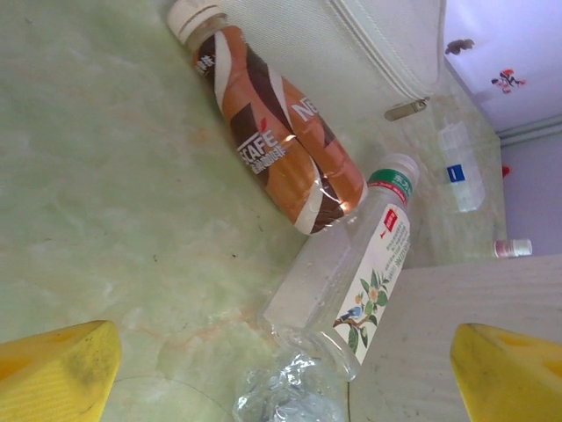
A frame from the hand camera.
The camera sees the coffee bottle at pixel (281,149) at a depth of 205 mm.
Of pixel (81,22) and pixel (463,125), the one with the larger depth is pixel (463,125).
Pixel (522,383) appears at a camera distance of 66 mm.
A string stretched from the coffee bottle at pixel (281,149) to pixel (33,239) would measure 132 mm.
